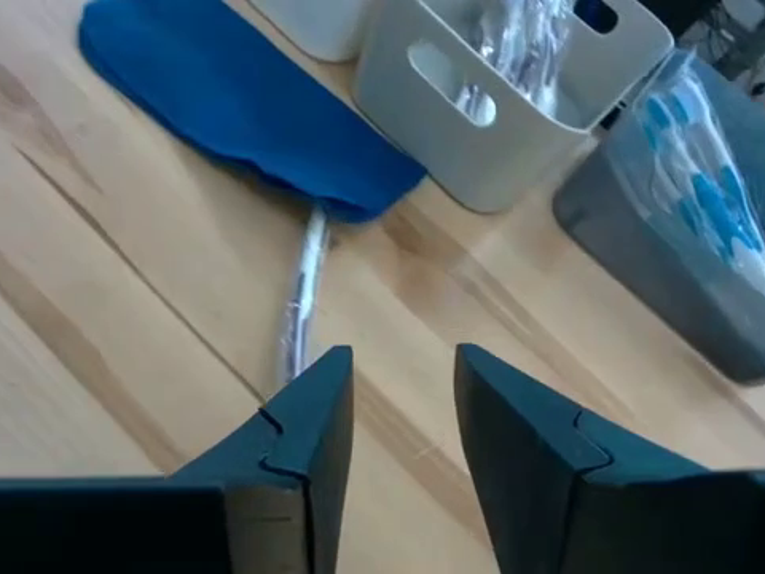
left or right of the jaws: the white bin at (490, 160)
Right.
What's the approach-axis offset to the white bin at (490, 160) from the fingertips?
0.188 m.
